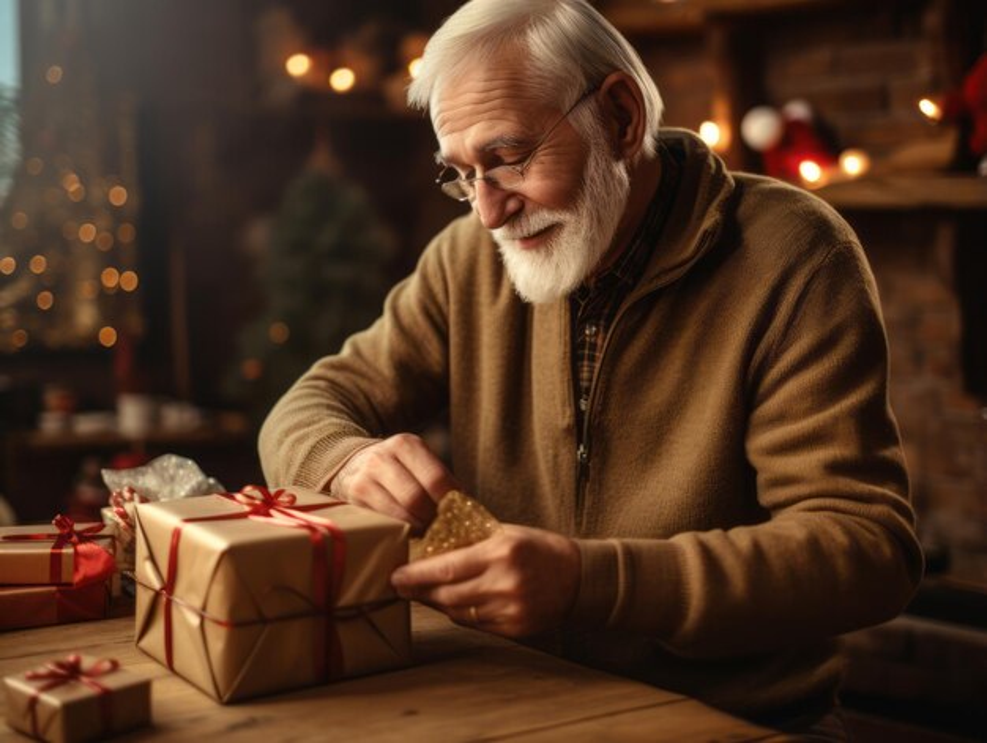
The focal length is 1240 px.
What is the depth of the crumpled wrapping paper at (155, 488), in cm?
168.2
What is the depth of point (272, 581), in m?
1.233
